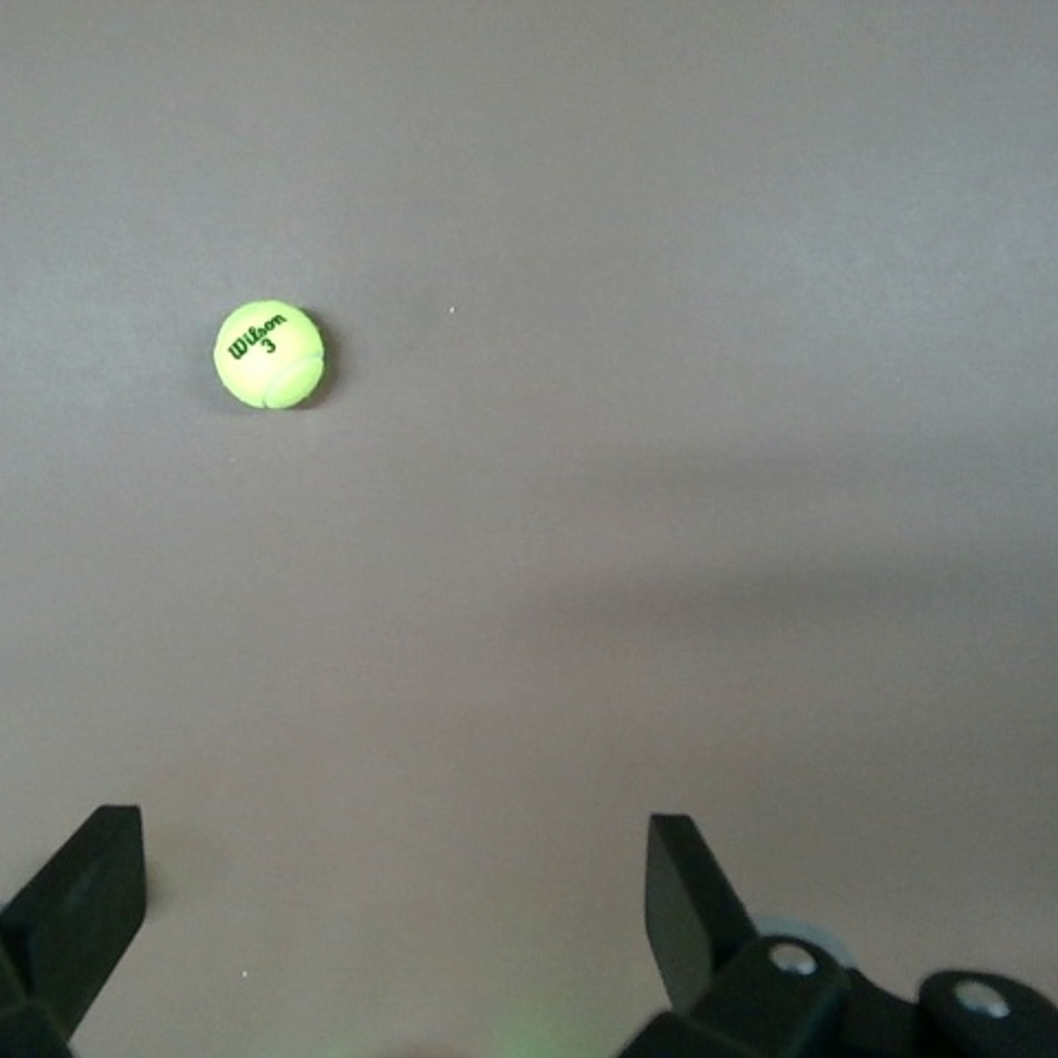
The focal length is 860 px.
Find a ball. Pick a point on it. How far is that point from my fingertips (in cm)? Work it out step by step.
Where the fingertips would meet: pixel (396, 861), depth: about 16.4 cm
Ball: pixel (270, 353), depth: about 52.8 cm
Forward = object depth - fingertip depth = 52.8 - 16.4 = 36.4 cm
Right of the fingertips: about -10.1 cm
Down from the fingertips: about -17.6 cm
Total distance = sqrt(forward^2 + right^2 + down^2) = sqrt(36.4^2 + (-10.1)^2 + (-17.6)^2) = 41.7 cm
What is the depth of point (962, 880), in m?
0.653
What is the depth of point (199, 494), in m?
0.599
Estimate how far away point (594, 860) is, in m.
0.650
